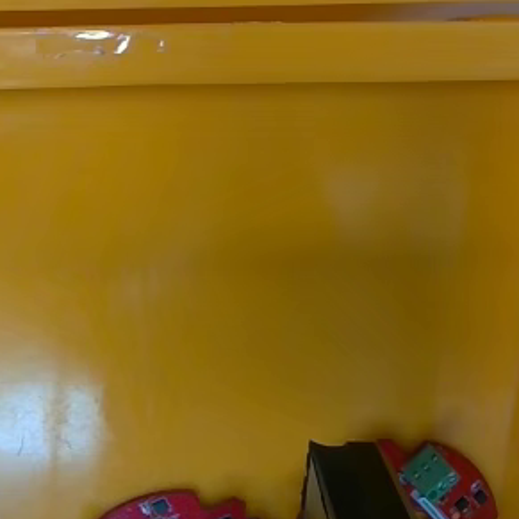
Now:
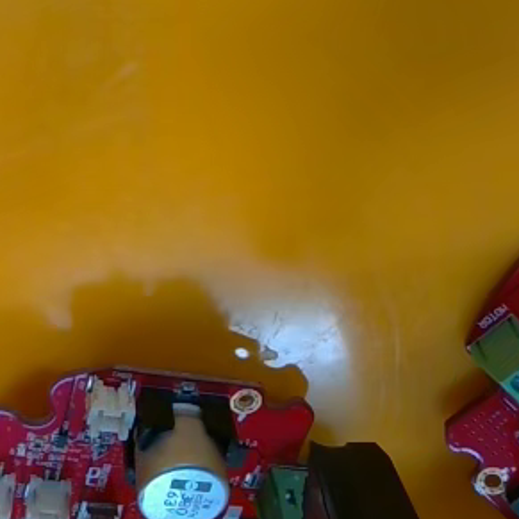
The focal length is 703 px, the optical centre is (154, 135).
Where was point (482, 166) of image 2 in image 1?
[102, 471]
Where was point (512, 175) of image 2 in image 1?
[113, 478]
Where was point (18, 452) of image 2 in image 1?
out of view
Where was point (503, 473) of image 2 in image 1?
out of view
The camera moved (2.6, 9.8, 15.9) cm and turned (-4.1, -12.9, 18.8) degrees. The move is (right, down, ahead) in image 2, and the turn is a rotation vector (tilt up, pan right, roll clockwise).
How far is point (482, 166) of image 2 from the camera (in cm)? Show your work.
Same point in image 1: (102, 471)
Lens distortion: small
Without the rotation = (102, 471) rotated by (4.1, 12.9, -18.8) degrees = (361, 393)
Shift in y = 393 − 166 = 227 px
Pixels from centre = 393 − 135 = 258 px
Depth = (focal length × move down − pixels from centre × move ahead) / shift = (703 × 9.8 − 258 × 15.9) / 227 = (6889.4 − 4102.2) / 227 = 2787.2 / 227 = 12.3 cm
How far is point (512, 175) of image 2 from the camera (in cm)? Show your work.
Same point in image 1: (113, 478)
Lens distortion: small
Without the rotation = (113, 478) rotated by (4.1, 12.9, -18.8) degrees = (374, 397)
Shift in y = 397 − 175 = 222 px
Pixels from centre = 397 − 135 = 262 px
Depth = (focal length × move down − pixels from centre × move ahead) / shift = (703 × 9.8 − 262 × 15.9) / 222 = (6889.4 − 4165.8) / 222 = 2723.6 / 222 = 12.3 cm
